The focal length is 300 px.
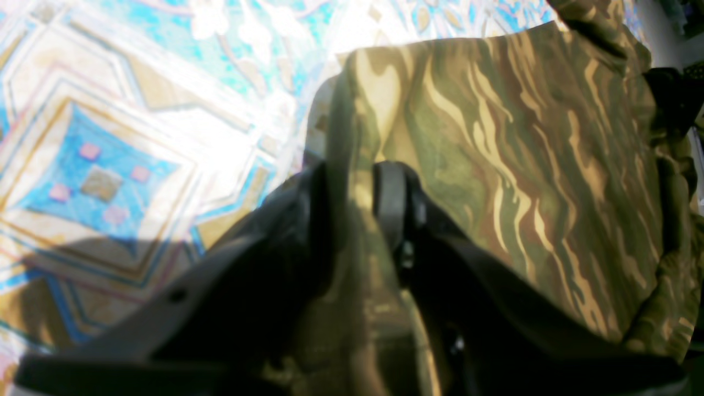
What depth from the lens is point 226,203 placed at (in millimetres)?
122

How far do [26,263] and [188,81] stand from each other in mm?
82

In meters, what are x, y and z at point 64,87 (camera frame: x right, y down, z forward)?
(-0.100, -0.039, 0.100)

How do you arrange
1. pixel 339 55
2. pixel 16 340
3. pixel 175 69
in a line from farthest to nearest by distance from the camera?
pixel 339 55
pixel 175 69
pixel 16 340

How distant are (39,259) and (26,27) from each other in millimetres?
77

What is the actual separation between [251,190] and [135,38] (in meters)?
0.07

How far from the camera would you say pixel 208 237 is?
0.12 meters

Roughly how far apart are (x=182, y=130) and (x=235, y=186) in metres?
0.03

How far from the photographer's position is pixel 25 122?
0.307 feet

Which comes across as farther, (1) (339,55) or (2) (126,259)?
(1) (339,55)

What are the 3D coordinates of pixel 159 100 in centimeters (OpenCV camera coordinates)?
(-7.7, -3.9, 11.5)

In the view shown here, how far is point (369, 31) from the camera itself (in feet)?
0.59

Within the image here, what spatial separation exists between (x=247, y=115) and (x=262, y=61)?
0.03m

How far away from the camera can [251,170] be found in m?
0.13

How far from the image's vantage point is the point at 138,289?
10.3 cm

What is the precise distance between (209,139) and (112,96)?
34 mm

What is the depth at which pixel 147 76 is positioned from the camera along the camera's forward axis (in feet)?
0.37

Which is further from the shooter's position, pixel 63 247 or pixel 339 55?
pixel 339 55

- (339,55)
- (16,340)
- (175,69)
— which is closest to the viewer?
(16,340)

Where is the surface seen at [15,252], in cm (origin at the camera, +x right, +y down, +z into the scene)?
(-10.4, 1.6, 8.9)

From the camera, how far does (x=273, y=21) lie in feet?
0.48

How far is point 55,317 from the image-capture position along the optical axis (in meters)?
0.09

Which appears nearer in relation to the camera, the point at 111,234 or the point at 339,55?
the point at 111,234
